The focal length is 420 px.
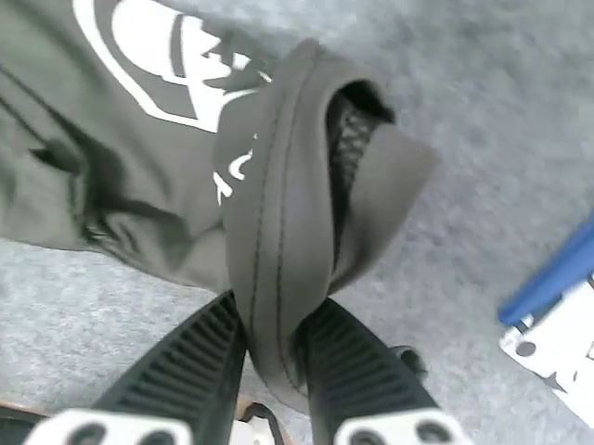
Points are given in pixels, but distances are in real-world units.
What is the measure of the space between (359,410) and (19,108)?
0.206 metres

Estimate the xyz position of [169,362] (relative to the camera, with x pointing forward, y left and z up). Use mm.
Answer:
(92, 30, -31)

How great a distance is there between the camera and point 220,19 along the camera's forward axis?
0.198 metres

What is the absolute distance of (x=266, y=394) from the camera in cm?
27.0

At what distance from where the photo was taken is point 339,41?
0.669 feet

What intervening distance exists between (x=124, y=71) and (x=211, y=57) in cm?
4.0

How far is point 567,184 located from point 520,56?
75mm

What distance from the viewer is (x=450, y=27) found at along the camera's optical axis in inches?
7.98

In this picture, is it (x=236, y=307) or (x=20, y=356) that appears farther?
(x=20, y=356)

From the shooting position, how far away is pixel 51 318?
0.831 feet

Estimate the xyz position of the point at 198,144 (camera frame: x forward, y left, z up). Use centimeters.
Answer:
(19.9, 5.1, 3.8)

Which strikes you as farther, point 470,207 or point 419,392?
point 470,207

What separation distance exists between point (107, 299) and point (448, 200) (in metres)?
0.206

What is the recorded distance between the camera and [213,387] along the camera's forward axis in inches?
3.49

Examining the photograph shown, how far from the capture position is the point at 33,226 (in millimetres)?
222

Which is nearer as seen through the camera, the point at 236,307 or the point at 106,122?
the point at 236,307

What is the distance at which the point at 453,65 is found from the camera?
0.684 ft
